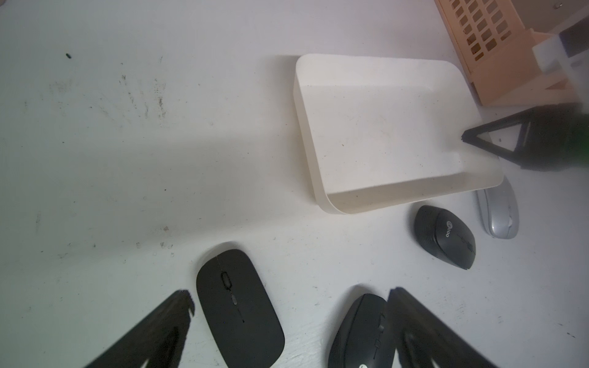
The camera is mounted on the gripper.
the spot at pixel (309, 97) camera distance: 30 centimetres
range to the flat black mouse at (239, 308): 20 centimetres
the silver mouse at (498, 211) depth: 31 centimetres
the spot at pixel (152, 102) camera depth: 25 centimetres
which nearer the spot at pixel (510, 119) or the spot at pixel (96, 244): the spot at pixel (96, 244)
